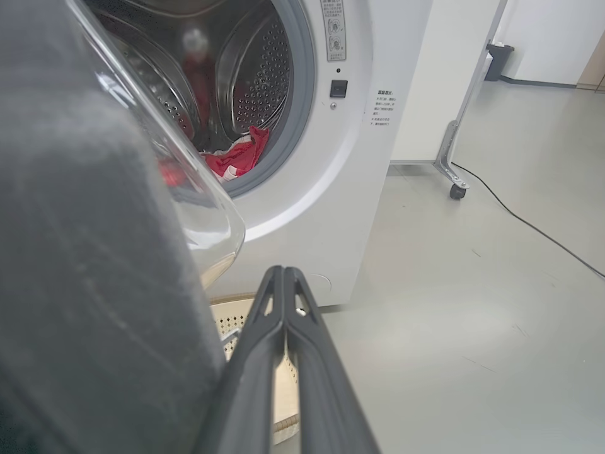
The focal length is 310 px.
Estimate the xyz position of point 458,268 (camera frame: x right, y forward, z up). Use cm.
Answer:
(41.9, 85.2, -11.4)

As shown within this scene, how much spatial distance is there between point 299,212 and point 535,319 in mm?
643

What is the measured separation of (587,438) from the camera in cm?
52.3

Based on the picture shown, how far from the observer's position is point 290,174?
0.464 meters

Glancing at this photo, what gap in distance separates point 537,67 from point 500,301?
9.319 feet

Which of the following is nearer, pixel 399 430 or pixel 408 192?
pixel 399 430

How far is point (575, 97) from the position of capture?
8.796 ft

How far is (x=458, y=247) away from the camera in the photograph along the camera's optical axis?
0.928 meters

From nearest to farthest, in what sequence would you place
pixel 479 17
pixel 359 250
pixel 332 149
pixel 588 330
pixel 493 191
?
pixel 332 149
pixel 359 250
pixel 588 330
pixel 479 17
pixel 493 191

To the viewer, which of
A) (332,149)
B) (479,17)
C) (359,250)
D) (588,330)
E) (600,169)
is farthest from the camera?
(600,169)

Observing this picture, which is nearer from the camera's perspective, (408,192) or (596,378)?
(596,378)

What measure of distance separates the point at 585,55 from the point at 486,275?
3.019m

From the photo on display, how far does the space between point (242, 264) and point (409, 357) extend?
1.274 ft

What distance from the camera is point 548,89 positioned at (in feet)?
9.244

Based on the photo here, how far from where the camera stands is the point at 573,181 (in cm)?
135.8

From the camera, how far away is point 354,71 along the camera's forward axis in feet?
1.300

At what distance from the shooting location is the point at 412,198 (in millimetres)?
1125

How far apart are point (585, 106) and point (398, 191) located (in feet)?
7.750

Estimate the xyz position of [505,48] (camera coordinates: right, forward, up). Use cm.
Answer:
(165.5, 263.1, 145.7)

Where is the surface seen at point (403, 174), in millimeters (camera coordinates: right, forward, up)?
(403, 1273, 208)

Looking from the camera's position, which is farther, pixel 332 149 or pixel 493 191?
pixel 493 191

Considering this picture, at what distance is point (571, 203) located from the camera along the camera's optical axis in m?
1.204

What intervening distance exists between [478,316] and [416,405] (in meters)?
0.292
